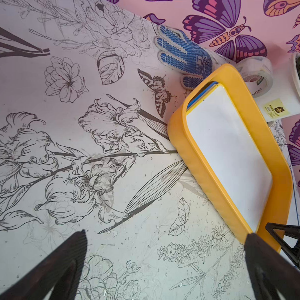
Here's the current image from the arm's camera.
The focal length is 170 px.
TCP approach distance the storage box at 194,166 (cm) = 19
the storage box at 194,166 horizontal side vs hand = right
